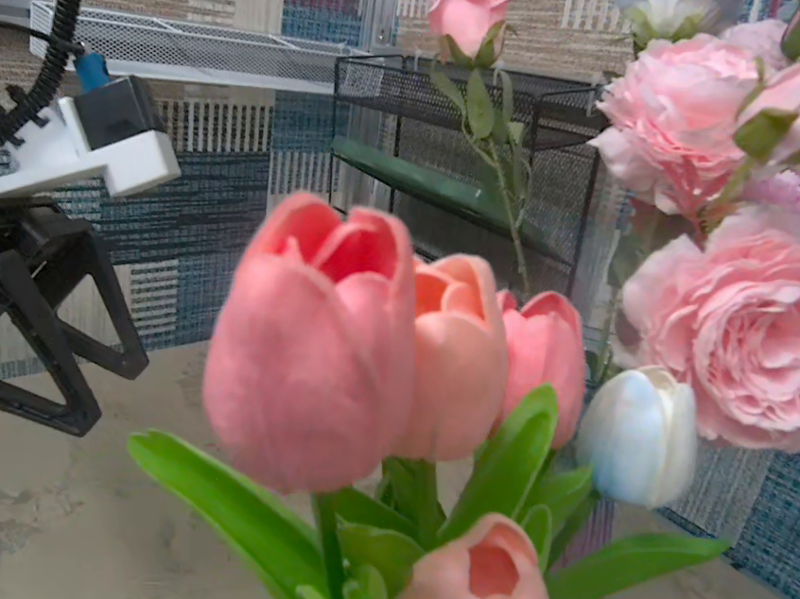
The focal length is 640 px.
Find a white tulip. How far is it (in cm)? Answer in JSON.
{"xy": [637, 432], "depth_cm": 20.0}
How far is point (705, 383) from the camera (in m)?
0.207
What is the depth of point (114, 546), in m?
0.551
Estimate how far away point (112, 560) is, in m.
0.536
